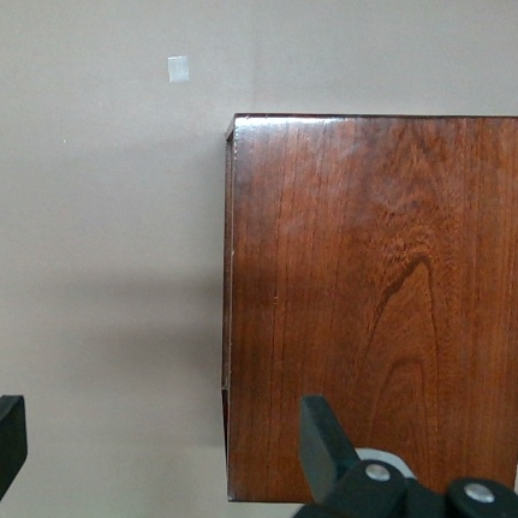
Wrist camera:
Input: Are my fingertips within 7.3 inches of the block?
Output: No
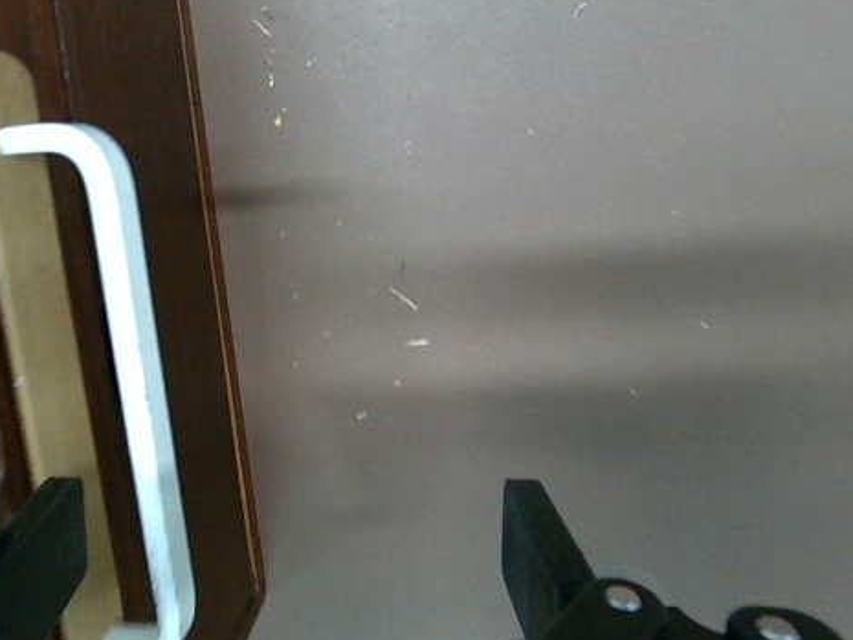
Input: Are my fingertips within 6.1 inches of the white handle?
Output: Yes
